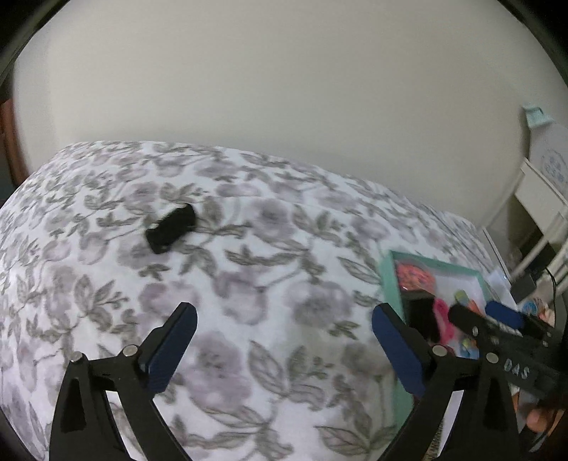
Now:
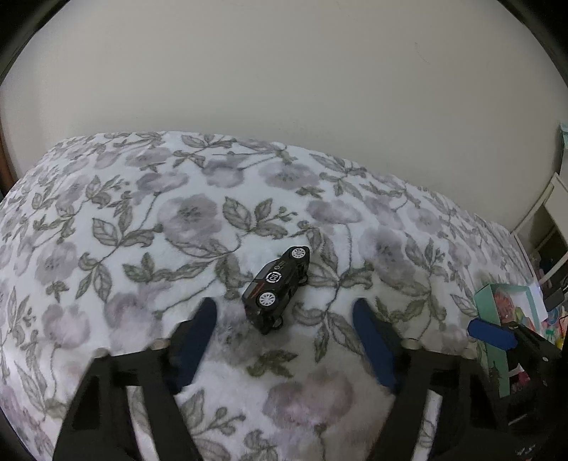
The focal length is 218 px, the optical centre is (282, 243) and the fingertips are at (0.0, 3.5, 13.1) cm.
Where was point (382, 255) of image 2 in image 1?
[265, 218]
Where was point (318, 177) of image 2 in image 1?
[239, 168]
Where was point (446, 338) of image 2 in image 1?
[318, 291]
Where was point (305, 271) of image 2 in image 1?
[194, 223]
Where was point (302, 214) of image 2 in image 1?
[211, 191]
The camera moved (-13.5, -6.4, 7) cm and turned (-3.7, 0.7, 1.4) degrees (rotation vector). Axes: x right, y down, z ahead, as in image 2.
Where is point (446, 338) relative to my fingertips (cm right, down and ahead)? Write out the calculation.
In image 1: (318, 291)
Lens distortion: too large to triangulate
Depth by eye: about 16.3 cm
Right of the camera: about 17.0 cm
Down from the camera: about 9.9 cm
From the fingertips = (right, down, depth) - fingertips = (17.0, 9.9, 16.3) - (0.0, 3.5, 13.1) = (17.0, 6.4, 3.2) cm
Between the fingers? no
